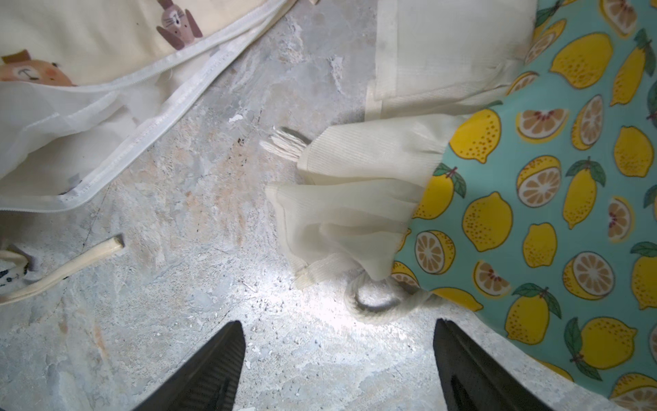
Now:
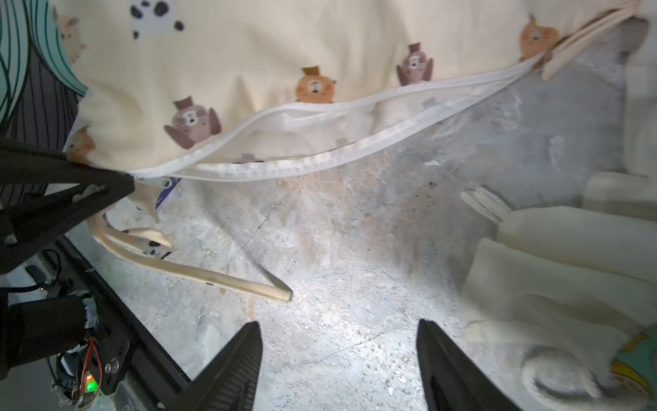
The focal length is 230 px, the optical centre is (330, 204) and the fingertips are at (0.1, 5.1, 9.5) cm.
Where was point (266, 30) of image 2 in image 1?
out of view
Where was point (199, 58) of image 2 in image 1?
out of view
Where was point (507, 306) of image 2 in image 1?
[312, 244]
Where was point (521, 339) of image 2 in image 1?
[340, 270]
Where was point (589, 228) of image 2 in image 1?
[350, 142]
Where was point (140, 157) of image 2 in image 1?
out of view
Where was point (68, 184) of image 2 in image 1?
out of view
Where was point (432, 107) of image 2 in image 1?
[214, 55]
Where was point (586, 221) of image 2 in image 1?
[350, 134]
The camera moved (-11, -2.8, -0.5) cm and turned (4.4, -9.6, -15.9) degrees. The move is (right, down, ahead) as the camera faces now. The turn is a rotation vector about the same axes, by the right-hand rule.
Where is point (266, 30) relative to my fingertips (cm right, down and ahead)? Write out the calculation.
In image 1: out of view, so can't triangulate
Estimated depth ~ 14.9 cm
Right of the camera ~ -4.1 cm
Down from the camera ~ -10.5 cm
Offset = (right, down, depth) - fingertips = (-4.1, -10.5, 14.9) - (0.1, 5.1, 9.5) = (-4.2, -15.6, 5.4) cm
Would closing now pinch that exact spot? no
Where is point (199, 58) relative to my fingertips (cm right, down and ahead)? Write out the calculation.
In image 1: out of view, so can't triangulate
Estimated depth ~ 14.7 cm
Right of the camera ~ -8.4 cm
Down from the camera ~ -8.7 cm
Offset = (right, down, depth) - fingertips = (-8.4, -8.7, 14.7) - (0.1, 5.1, 9.5) = (-8.5, -13.8, 5.2) cm
Would closing now pinch that exact spot? no
